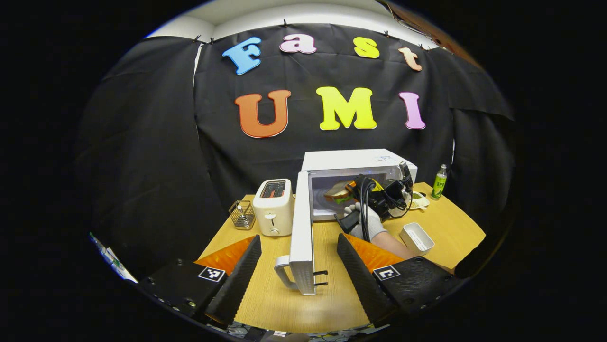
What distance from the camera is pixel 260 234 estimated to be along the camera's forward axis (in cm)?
50.0

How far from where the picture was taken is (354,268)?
91 mm

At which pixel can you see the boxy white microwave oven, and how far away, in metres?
(355,162), 0.501 metres

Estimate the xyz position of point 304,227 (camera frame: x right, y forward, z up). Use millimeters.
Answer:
(4, 219, -93)

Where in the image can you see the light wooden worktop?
(440, 228)

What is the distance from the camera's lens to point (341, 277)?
30.5cm

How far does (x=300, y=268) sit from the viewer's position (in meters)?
0.159

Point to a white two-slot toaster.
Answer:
[272,206]

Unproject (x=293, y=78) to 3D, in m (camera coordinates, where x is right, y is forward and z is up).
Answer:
(-0.050, 0.682, 0.597)

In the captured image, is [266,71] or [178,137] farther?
[266,71]

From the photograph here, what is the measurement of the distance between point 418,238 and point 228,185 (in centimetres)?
97.9

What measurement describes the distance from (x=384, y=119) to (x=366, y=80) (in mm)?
299

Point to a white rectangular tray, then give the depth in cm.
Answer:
[417,237], 37.1 cm

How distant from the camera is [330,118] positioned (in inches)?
30.37

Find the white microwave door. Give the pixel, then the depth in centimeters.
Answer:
(302,228), 21.7 centimeters

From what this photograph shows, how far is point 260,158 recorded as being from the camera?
2.631 ft

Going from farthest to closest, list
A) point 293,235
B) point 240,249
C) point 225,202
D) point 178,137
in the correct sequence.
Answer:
point 225,202
point 178,137
point 293,235
point 240,249

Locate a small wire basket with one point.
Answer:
(242,214)

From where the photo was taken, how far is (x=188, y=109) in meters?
0.582

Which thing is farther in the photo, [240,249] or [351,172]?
[351,172]

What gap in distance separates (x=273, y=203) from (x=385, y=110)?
0.856 m

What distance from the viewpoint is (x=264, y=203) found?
1.450ft

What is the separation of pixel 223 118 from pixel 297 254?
0.822 meters
